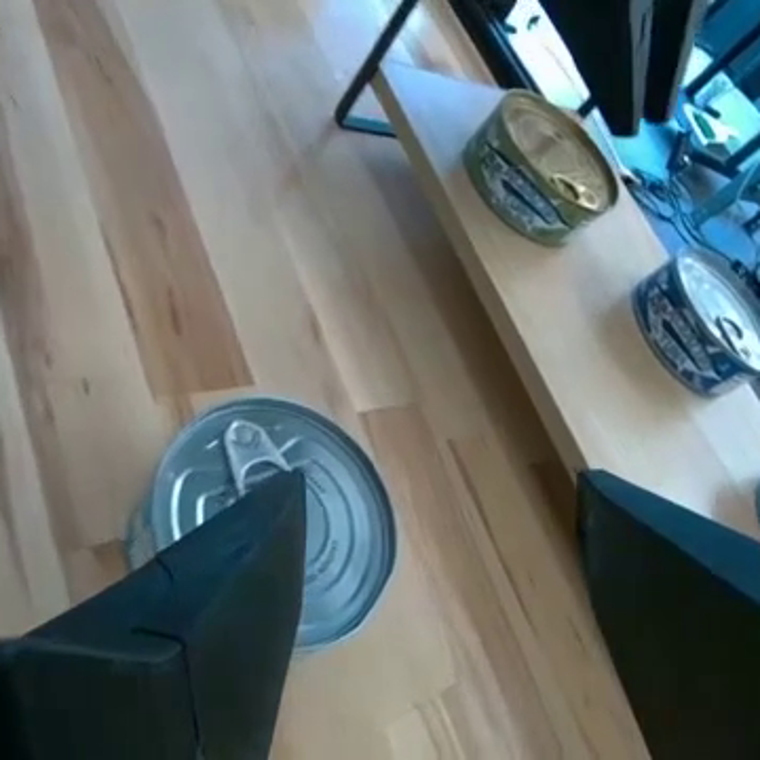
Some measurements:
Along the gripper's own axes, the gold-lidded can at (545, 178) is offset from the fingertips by 71 mm to the right, 29 mm up and 273 mm forward.
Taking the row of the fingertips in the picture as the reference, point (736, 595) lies below it.
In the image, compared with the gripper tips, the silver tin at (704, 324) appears higher.
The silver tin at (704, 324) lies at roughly 371 mm from the camera.
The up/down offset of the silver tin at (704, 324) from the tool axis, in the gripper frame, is 46 mm down.
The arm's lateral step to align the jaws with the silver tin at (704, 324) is 161 mm to the right.
